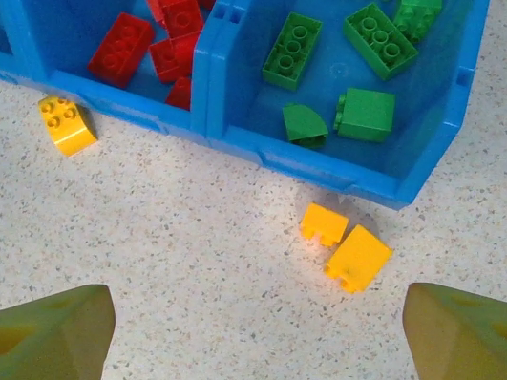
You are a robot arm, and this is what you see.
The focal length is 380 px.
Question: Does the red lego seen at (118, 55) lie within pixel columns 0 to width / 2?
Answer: Yes

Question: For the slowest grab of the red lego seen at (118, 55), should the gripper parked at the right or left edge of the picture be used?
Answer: Right

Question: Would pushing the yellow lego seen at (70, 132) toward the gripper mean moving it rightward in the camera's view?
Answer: Yes

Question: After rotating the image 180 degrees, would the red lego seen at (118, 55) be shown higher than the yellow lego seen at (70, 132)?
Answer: No

